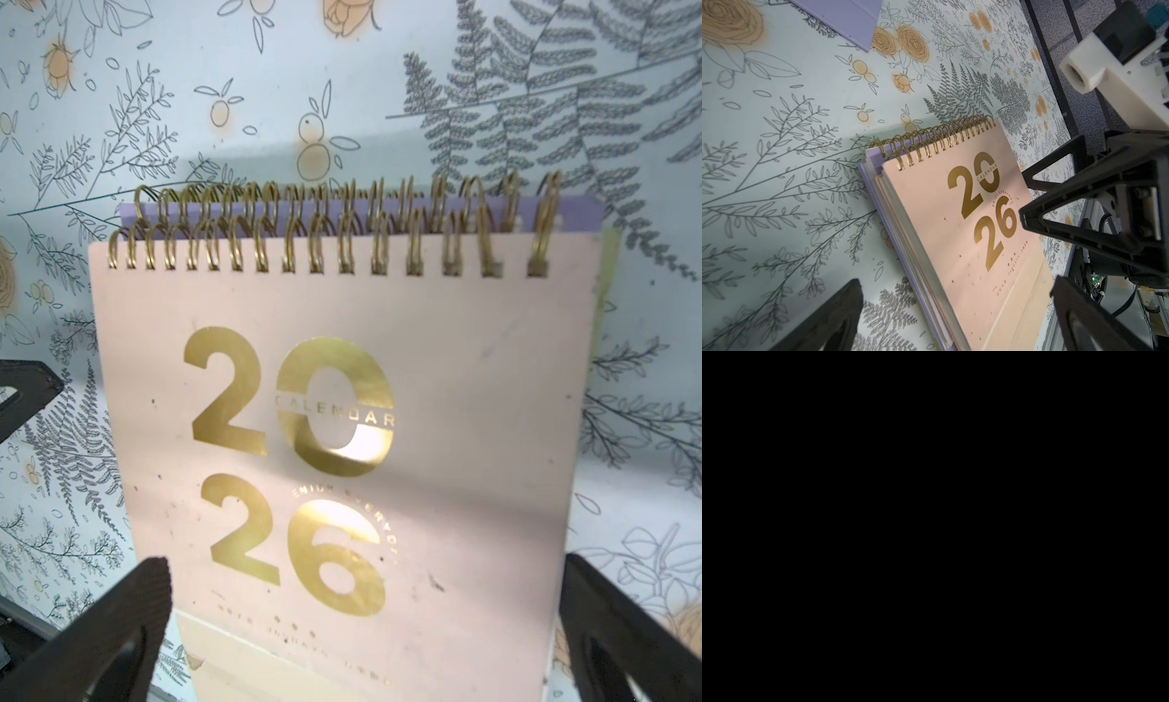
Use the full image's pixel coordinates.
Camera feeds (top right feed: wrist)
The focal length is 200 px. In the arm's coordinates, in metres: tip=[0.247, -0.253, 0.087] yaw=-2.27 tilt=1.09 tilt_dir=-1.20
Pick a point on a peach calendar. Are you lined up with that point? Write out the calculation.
Peach calendar: pixel (976, 243)
Going straight down, the gripper lands at: (890, 279)
Offset right in the picture ≈ 0.047 m
Offset up in the picture ≈ 0.024 m
Picture right, in the arm's axes = (cos(yaw), sin(yaw)) = (cos(-2.27), sin(-2.27)) = (-0.644, -0.765)
Picture up, in the arm's axes = (-sin(yaw), cos(yaw)) = (0.765, -0.644)
Move = offset right * picture right + offset up * picture up = 0.047 * (-0.644, -0.765) + 0.024 * (0.765, -0.644) = (-0.012, -0.051) m
Target = tip + move = (0.247, -0.253) + (-0.012, -0.051) = (0.235, -0.304) m
Distance to move = sqrt((-0.012)^2 + (-0.051)^2) = 0.052 m
Lined up (within 0.02 m)? 0.052 >= 0.02, so no
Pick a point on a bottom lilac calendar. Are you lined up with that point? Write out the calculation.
Bottom lilac calendar: pixel (871, 169)
Going straight down, the gripper lands at: (890, 279)
Offset right in the picture ≈ -0.035 m
Offset up in the picture ≈ 0.062 m
Picture right, in the arm's axes = (cos(yaw), sin(yaw)) = (cos(-2.27), sin(-2.27)) = (-0.644, -0.765)
Picture up, in the arm's axes = (-sin(yaw), cos(yaw)) = (0.765, -0.644)
Move = offset right * picture right + offset up * picture up = -0.035 * (-0.644, -0.765) + 0.062 * (0.765, -0.644) = (0.070, -0.013) m
Target = tip + move = (0.247, -0.253) + (0.070, -0.013) = (0.317, -0.266) m
Distance to move = sqrt(0.070^2 + (-0.013)^2) = 0.071 m
Lined up (within 0.02 m)? 0.071 >= 0.02, so no
